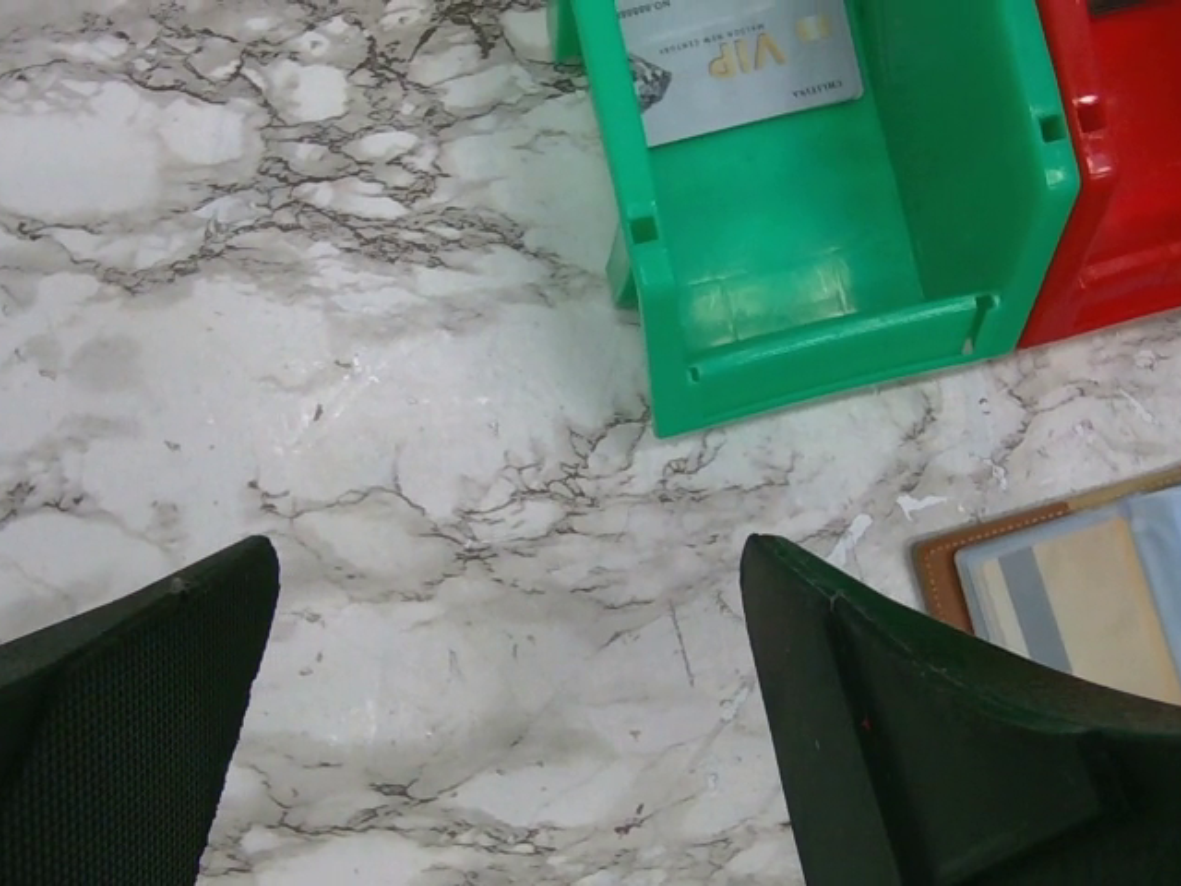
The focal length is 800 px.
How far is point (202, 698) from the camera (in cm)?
11.5
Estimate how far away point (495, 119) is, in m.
0.291
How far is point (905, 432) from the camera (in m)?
0.289
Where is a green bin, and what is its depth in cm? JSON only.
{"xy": [842, 229], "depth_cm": 28.5}
